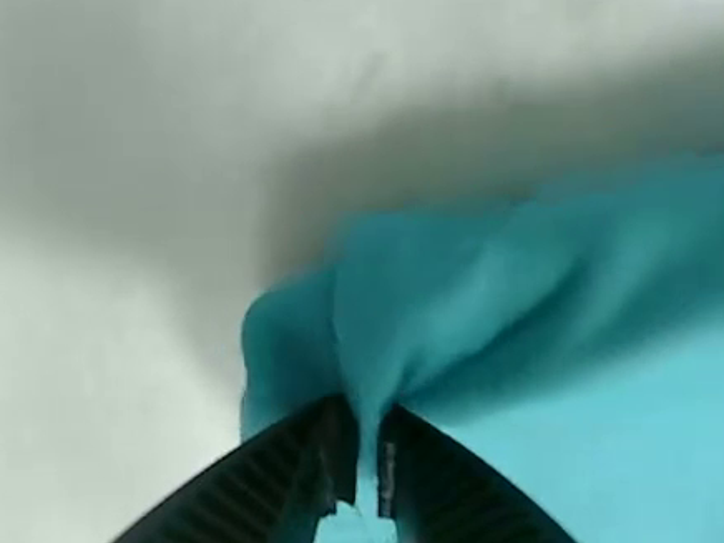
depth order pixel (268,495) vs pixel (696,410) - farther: Pixel (696,410)
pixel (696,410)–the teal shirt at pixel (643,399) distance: 1.2 centimeters
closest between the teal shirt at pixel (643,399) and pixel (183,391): The teal shirt at pixel (643,399)
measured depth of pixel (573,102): 11.8 centimeters
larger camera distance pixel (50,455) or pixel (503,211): Pixel (50,455)
